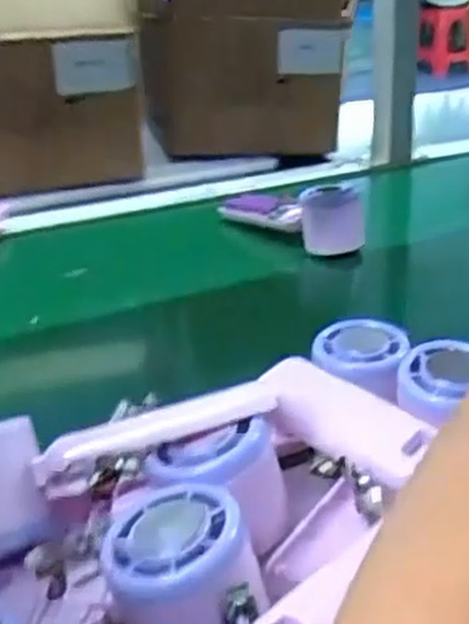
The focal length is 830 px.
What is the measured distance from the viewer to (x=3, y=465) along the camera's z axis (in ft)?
1.28

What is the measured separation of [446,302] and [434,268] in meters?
0.04

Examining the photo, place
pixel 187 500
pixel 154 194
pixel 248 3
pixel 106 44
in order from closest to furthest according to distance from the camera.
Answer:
pixel 187 500 < pixel 106 44 < pixel 154 194 < pixel 248 3

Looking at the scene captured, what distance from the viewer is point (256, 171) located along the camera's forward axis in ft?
3.08

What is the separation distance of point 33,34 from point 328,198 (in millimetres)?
336

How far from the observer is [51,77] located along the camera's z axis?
2.686 ft

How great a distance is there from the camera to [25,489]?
0.39 m

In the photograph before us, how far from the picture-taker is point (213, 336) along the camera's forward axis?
74.2cm

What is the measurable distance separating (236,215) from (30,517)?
0.47 m

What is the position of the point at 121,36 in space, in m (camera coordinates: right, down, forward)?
(-0.115, -0.277, 0.822)

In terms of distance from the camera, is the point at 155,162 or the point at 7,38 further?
the point at 155,162

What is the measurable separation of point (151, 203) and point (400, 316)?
293 millimetres

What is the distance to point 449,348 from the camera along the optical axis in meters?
0.45

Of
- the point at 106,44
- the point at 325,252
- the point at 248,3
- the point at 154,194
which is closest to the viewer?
the point at 325,252

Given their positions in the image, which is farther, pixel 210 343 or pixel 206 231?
pixel 206 231

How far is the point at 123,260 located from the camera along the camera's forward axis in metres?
0.80

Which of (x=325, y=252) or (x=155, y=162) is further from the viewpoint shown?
(x=155, y=162)

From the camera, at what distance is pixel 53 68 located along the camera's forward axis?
812 mm

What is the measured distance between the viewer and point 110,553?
0.34m

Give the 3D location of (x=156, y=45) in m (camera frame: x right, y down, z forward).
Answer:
(-0.089, -0.302, 0.925)

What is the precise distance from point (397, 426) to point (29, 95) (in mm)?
582

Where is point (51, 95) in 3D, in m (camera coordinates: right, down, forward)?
(-0.184, -0.217, 0.833)

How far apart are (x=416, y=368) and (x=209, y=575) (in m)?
0.17
